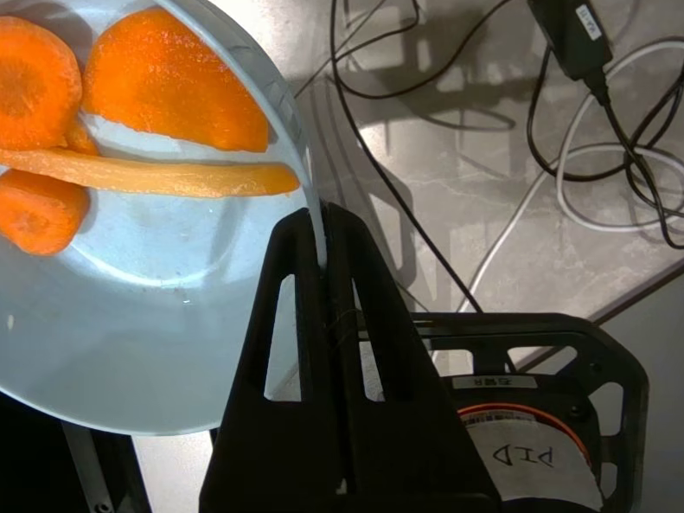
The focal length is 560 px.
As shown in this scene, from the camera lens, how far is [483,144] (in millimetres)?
771

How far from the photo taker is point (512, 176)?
791 millimetres

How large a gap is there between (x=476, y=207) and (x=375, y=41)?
0.269 metres

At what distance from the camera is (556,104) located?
743mm

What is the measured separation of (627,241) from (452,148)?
0.284 m

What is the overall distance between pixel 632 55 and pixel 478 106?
0.182m

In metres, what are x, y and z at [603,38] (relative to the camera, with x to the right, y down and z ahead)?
(0.300, -0.254, 0.682)

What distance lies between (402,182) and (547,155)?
192 mm

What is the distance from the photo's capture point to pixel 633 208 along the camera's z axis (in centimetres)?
80.7

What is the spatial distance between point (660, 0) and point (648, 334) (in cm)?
43.3

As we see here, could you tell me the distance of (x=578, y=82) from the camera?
2.400ft

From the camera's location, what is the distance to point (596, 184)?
0.793m

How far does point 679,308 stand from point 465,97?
0.413 metres

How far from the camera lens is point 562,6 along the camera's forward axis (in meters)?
0.672

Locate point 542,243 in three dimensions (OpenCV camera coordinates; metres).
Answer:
(0.282, -0.019, 0.836)

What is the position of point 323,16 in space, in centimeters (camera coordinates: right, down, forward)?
(-2.5, -30.5, 70.3)

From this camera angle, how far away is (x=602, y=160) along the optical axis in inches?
30.57

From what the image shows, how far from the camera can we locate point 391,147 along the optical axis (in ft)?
2.547
